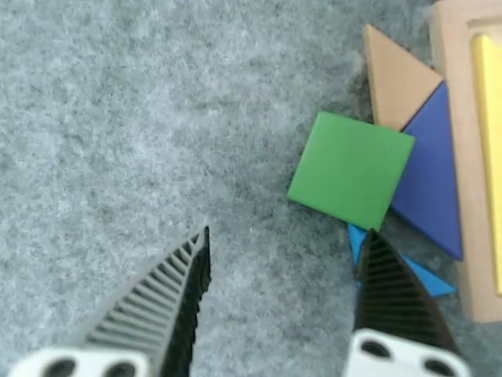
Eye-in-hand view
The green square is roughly 3 centimetres across.
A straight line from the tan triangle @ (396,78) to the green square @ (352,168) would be 4 centimetres long.
